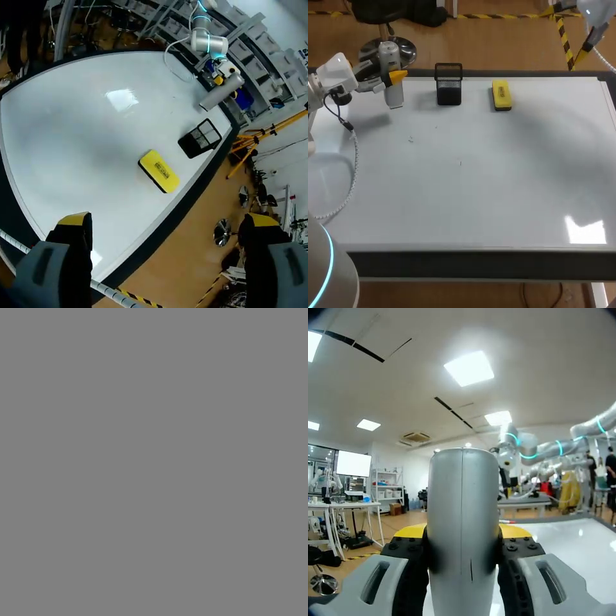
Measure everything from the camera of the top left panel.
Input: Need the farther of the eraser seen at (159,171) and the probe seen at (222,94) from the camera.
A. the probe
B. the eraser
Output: A
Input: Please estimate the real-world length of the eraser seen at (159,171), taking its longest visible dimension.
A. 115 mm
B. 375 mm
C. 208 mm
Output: A
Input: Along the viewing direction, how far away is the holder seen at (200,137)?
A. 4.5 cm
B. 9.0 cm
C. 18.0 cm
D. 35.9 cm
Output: D
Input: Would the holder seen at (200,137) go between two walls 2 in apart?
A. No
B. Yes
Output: A
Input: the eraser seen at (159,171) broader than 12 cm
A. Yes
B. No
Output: B
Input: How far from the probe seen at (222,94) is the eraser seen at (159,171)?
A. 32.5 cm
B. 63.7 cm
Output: A
